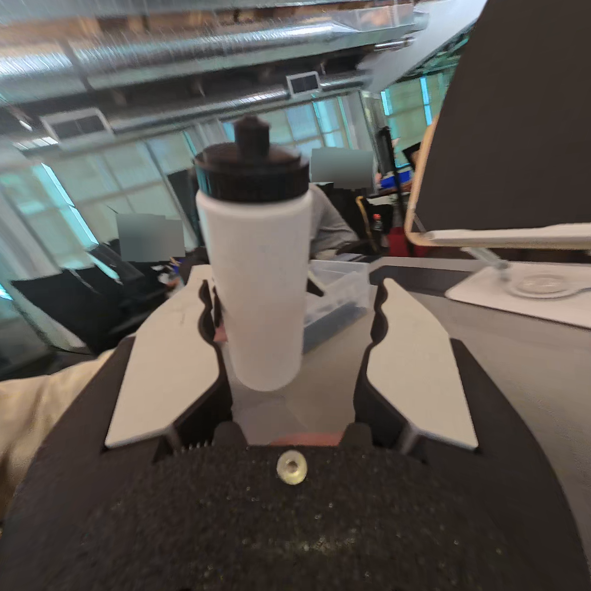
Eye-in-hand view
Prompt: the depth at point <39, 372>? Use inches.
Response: 132.7 inches.

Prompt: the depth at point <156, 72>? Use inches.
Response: 108.6 inches.

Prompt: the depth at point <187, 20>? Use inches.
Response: 118.4 inches.

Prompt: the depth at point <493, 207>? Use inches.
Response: 13.1 inches.

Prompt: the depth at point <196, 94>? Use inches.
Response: 165.7 inches.

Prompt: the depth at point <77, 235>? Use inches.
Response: 168.4 inches.

